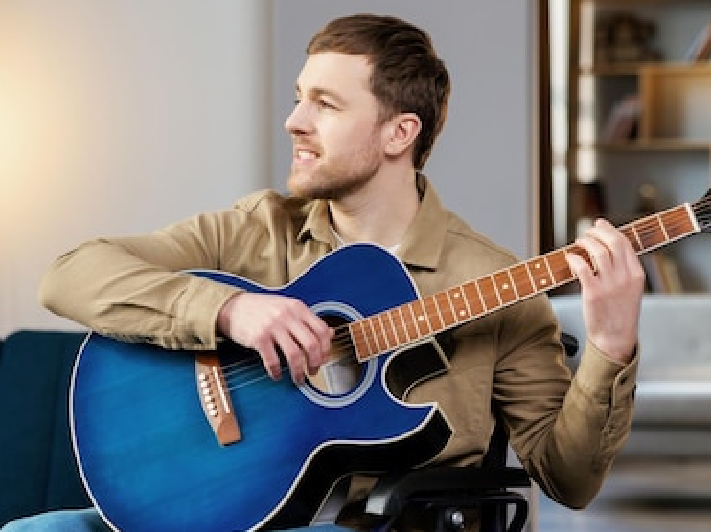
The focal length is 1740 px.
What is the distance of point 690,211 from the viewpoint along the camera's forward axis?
6.59 feet

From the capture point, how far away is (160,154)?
357 cm

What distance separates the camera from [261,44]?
3.54 metres

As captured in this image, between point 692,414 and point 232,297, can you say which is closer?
point 232,297

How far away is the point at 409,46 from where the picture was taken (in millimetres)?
2275

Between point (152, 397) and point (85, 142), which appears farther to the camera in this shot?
point (85, 142)

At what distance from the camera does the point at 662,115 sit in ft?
29.1

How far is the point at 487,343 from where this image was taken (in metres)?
2.22

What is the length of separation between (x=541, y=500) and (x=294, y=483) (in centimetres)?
509

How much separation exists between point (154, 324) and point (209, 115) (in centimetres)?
148

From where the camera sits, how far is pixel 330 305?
6.99ft

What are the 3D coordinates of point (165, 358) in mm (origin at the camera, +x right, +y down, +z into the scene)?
(-235, 115, 2153)

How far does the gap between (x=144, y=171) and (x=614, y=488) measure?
389cm

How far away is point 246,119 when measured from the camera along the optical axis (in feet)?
11.6

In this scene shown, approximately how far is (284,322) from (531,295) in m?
0.29

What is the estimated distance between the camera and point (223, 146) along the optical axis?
11.6 feet

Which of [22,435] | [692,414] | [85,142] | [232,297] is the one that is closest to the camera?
[232,297]

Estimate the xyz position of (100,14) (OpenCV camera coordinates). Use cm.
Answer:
(-53, -52, 359)

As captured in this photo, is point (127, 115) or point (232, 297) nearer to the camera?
point (232, 297)

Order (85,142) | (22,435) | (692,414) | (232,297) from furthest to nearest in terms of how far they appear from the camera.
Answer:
(692,414)
(85,142)
(22,435)
(232,297)

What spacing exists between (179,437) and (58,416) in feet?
3.25

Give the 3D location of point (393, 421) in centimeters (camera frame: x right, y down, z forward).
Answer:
(5, 18, 205)

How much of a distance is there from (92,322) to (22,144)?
1536mm
